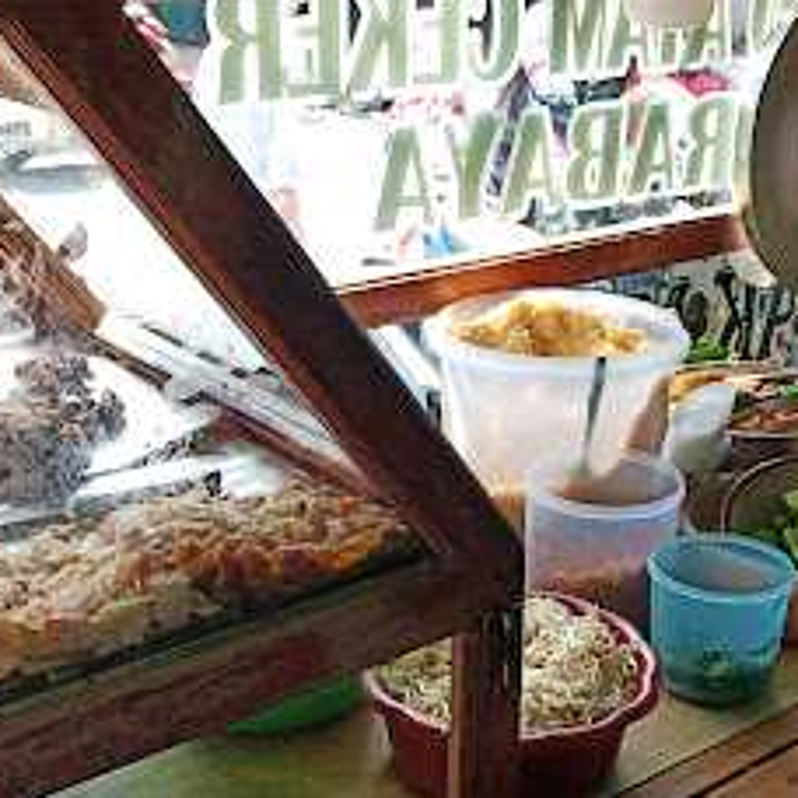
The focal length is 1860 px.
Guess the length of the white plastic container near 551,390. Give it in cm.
~22.1cm

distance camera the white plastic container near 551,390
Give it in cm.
~161.4cm

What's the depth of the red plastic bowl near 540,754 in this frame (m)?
~1.353m

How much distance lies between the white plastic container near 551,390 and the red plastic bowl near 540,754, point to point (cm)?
~38.3cm

